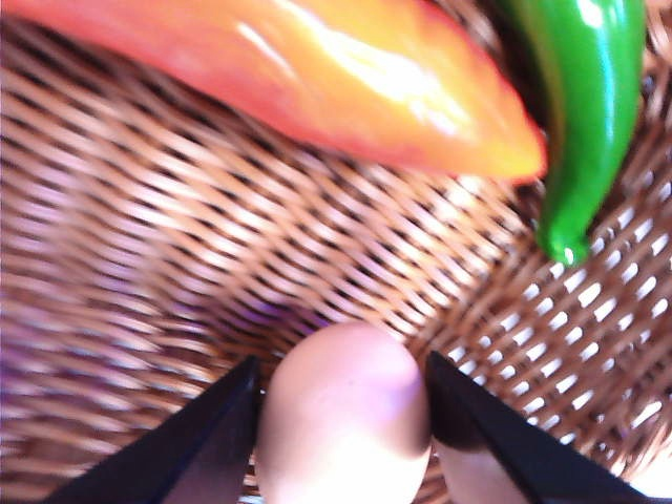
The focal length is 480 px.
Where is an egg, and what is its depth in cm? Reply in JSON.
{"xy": [343, 436], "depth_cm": 9.6}
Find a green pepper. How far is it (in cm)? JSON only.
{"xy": [586, 42], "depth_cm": 9.4}
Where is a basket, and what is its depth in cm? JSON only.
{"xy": [181, 240], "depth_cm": 12.5}
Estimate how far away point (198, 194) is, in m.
0.120
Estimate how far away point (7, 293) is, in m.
0.112
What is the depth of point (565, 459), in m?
0.076
